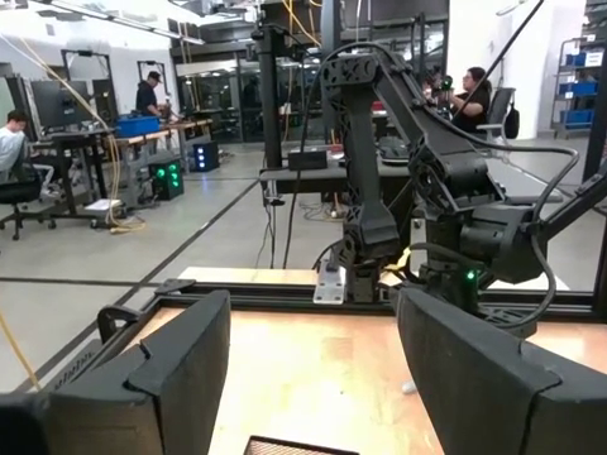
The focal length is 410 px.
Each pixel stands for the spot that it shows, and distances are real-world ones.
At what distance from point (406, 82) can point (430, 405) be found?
0.518 m

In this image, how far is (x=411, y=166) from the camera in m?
0.515

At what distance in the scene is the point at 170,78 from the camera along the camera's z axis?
18.388 feet

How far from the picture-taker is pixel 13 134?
12.412 ft

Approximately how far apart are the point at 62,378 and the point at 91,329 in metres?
1.933

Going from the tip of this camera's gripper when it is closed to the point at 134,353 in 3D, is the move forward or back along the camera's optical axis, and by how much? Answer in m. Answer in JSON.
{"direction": "back", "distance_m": 0.042}

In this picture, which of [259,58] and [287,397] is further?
[259,58]

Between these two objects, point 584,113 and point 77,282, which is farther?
point 584,113

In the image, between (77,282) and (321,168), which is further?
(77,282)

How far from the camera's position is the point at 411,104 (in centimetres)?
52.9

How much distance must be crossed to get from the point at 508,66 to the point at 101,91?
200.73 inches

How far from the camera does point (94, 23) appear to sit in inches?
203.86

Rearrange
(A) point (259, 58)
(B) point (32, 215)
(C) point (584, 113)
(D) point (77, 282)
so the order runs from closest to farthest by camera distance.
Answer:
(A) point (259, 58) < (D) point (77, 282) < (B) point (32, 215) < (C) point (584, 113)

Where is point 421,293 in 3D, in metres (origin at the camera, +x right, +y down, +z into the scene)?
(0.029, 0.017, 0.104)

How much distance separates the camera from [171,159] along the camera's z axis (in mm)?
5098

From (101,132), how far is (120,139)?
29.7 centimetres

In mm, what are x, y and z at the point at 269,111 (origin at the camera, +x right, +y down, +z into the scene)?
(-98, -330, 1168)

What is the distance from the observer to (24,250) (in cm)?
342.7

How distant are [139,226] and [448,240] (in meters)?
3.923

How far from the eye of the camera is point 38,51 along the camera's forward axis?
505.0 cm

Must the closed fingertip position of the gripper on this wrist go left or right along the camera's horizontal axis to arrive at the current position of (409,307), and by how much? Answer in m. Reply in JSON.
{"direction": "right", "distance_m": 0.023}

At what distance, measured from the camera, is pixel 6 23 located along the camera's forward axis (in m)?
4.897

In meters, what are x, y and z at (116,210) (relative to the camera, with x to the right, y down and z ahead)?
(-1.961, -0.179, 4.158)

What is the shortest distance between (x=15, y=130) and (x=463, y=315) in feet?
16.127

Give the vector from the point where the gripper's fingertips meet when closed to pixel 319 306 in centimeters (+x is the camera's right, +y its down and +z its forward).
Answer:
(2.4, 11.4, 58.7)

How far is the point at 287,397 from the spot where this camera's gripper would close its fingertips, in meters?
0.442

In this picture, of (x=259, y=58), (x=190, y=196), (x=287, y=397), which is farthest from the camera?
(x=190, y=196)
